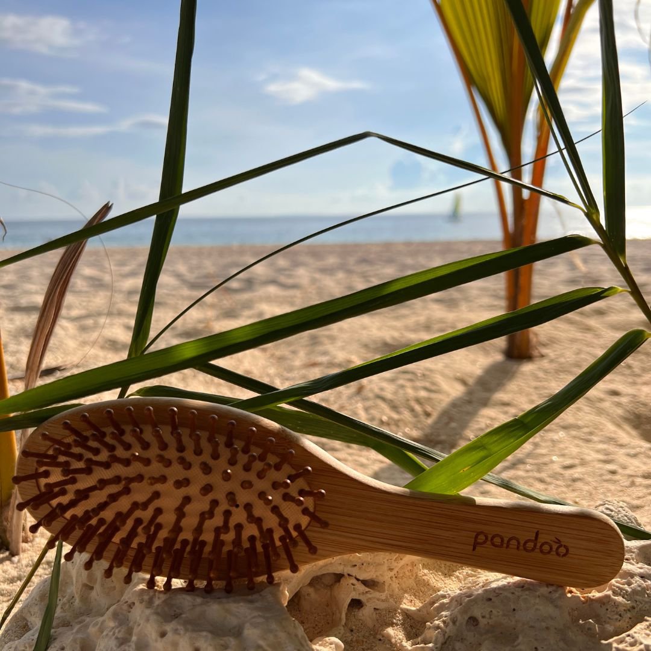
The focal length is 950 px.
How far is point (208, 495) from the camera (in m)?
0.261
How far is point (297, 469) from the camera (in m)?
0.271
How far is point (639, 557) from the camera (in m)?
0.318
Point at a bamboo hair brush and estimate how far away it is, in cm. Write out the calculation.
Location: (269, 503)
Endpoints: (18, 466), (619, 553)
Span in the image = sqrt((619 - 18)^2 + (553 - 466)^2) = 607 px
Real span: about 17.1 cm
Depth = focal length * real span / span in the image = 950 * 17.1 / 607 = 26.8 cm
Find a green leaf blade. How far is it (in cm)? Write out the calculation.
Location: (439, 344)
Endpoints: (239, 407), (621, 290)
Span in the image = sqrt((621 - 239)^2 + (407 - 290)^2) = 400 px
Real span: about 11.5 cm
Depth = focal length * real span / span in the image = 950 * 11.5 / 400 = 27.3 cm
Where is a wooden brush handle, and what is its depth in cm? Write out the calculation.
Location: (497, 535)
Endpoints: (364, 515), (622, 554)
Span in the image = sqrt((622 - 364)^2 + (554 - 515)^2) = 261 px
Real span: about 7.8 cm
Depth = focal length * real span / span in the image = 950 * 7.8 / 261 = 28.4 cm
